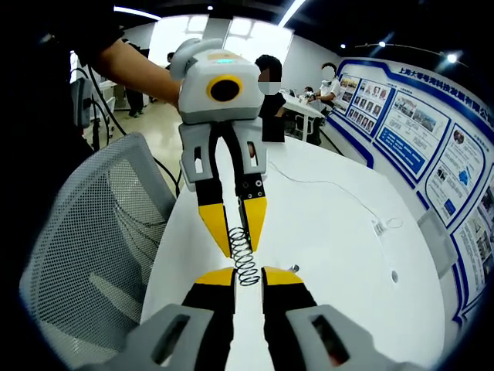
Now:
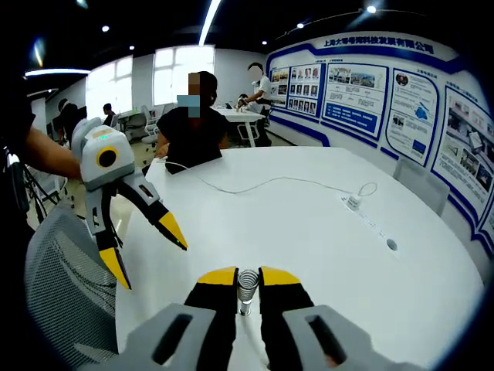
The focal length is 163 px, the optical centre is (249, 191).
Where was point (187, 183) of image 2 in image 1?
hidden
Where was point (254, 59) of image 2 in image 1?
[329, 59]
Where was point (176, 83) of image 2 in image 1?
[246, 53]
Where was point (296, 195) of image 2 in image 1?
[338, 202]
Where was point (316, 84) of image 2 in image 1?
[380, 105]
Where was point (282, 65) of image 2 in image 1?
[354, 74]
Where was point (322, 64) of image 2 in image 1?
[392, 89]
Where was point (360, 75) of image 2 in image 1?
[424, 115]
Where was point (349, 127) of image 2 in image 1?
[396, 158]
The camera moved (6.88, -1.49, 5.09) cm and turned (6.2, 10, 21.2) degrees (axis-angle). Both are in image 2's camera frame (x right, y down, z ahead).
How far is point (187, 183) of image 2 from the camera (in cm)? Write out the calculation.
Same point in image 1: hidden, so can't triangulate
Depth by eye ≈ 46.6 cm
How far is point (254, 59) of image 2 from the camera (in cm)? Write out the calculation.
Same point in image 1: (329, 59)
Lens distortion: too large to triangulate
Depth by eye ≈ 351.9 cm
